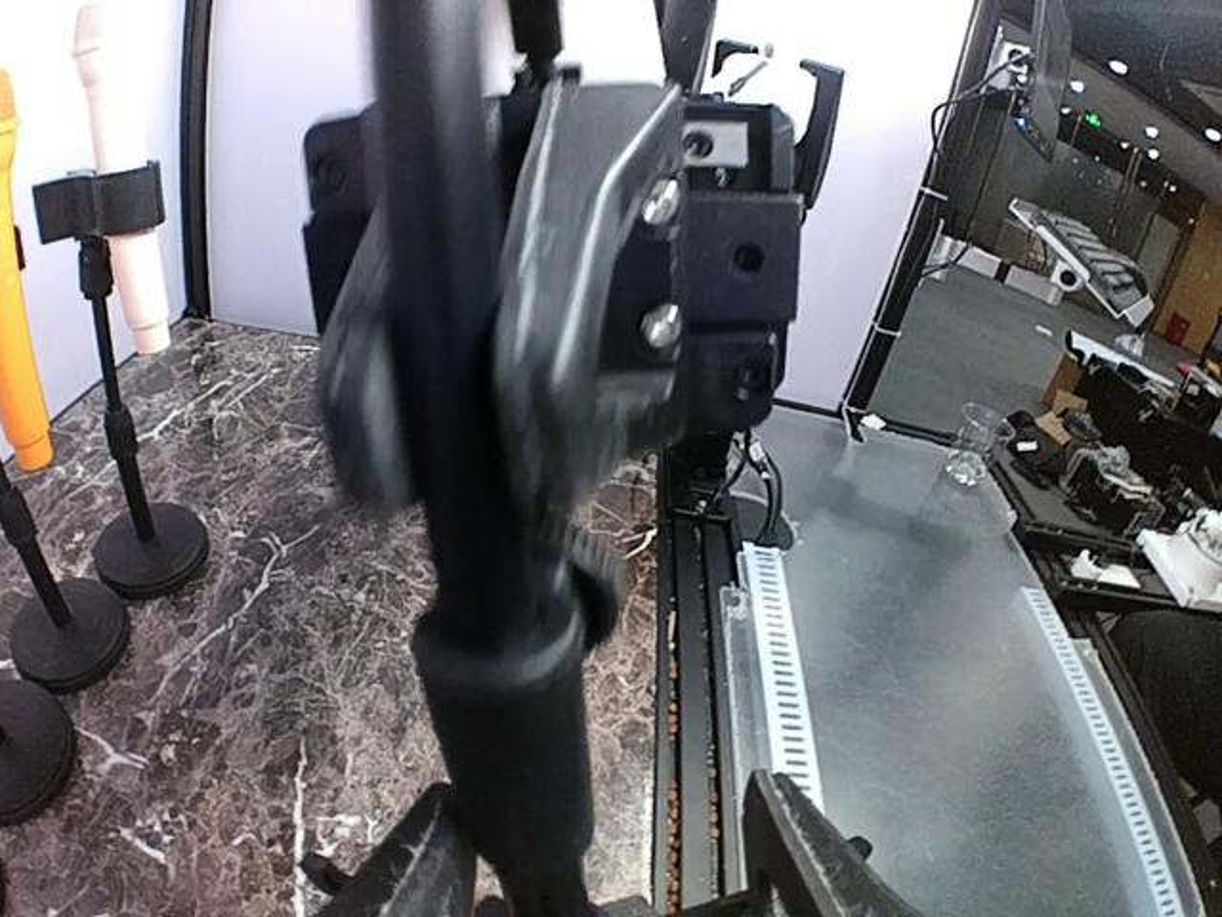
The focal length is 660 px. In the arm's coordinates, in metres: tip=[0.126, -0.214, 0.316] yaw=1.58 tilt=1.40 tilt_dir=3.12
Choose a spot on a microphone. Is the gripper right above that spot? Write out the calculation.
Microphone: pixel (104, 56)
Going straight down, the gripper lands: below the picture
Offset right in the picture ≈ -0.302 m
Offset up in the picture ≈ 0.282 m
Picture right, in the arm's axes = (cos(yaw), sin(yaw)) = (cos(1.58), sin(1.58)) = (-0.009, 1.000)
Picture up, in the arm's axes = (-sin(yaw), cos(yaw)) = (-1.000, -0.009)
Move = offset right × picture right + offset up × picture up = -0.302 × (-0.009, 1.000) + 0.282 × (-1.000, -0.009) = (-0.279, -0.305) m
New position = tip + move = (0.126, -0.214) + (-0.279, -0.305) = (-0.153, -0.519) m
Distance to move = √((-0.279)² + (-0.305)²) = 0.413 m
Lined up (within 0.02 m)? 0.413 ≥ 0.02, so no
